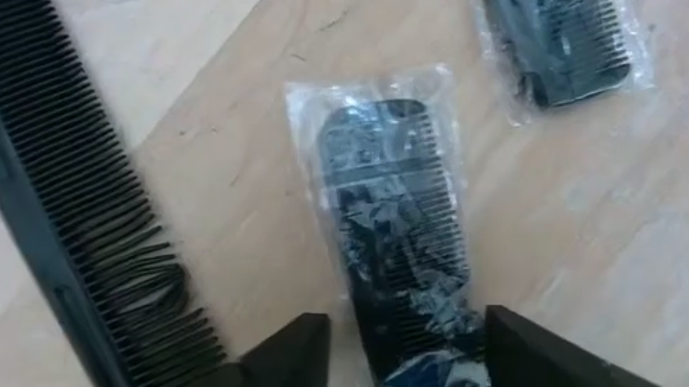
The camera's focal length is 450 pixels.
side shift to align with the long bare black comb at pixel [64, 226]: 7 cm to the left.
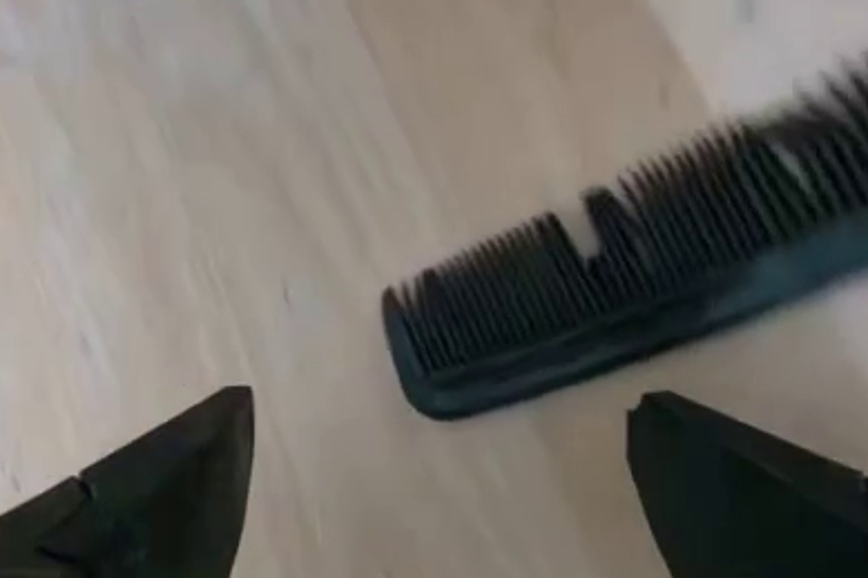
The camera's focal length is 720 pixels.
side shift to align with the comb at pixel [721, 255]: 4 cm to the right.
